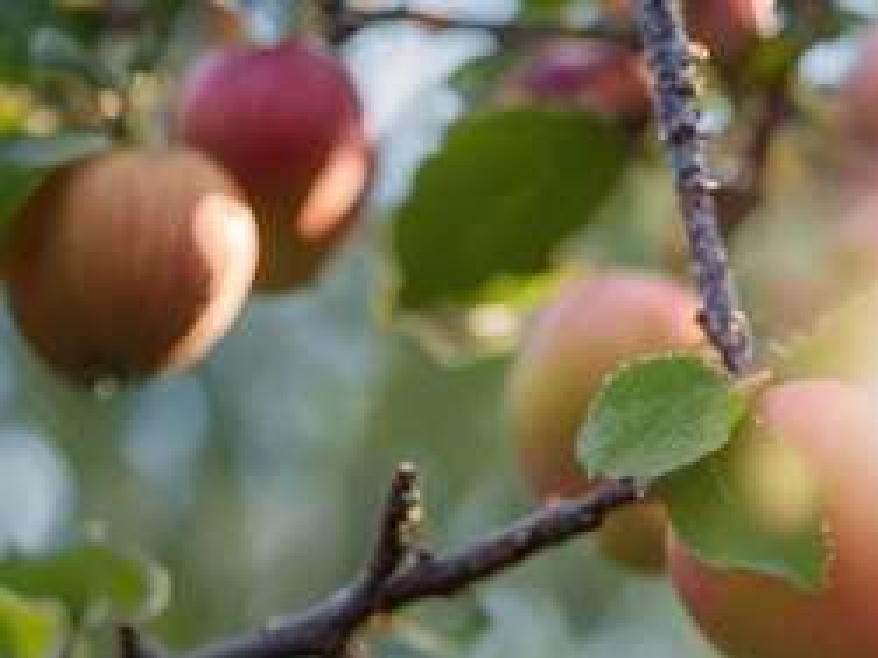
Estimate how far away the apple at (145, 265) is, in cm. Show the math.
Edge pixels: (0, 265), (257, 265)
Real size: about 6.8 cm
Apparent size = 257 - 0 = 257 px
Focal length: about 5900 px
Depth = focal length * real size / apparent size = 5900 * 6.8 / 257 = 156.1 cm
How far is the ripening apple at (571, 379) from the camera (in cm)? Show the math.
Edge pixels: (671, 278), (615, 564)
Real size: about 7.7 cm
Apparent size = sqrt((671 - 615)^2 + (564 - 278)^2) = 291 px
Depth = focal length * real size / apparent size = 5900 * 7.7 / 291 = 156.1 cm
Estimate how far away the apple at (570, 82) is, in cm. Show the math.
Edge pixels: (511, 77), (649, 106)
Real size: about 4.0 cm
Apparent size = sqrt((649 - 511)^2 + (106 - 77)^2) = 141 px
Depth = focal length * real size / apparent size = 5900 * 4.0 / 141 = 167.4 cm
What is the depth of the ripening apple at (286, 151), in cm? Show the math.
Edge pixels: (208, 57), (322, 274)
Real size: about 6.7 cm
Apparent size = sqrt((322 - 208)^2 + (274 - 57)^2) = 245 px
Depth = focal length * real size / apparent size = 5900 * 6.7 / 245 = 161.3 cm
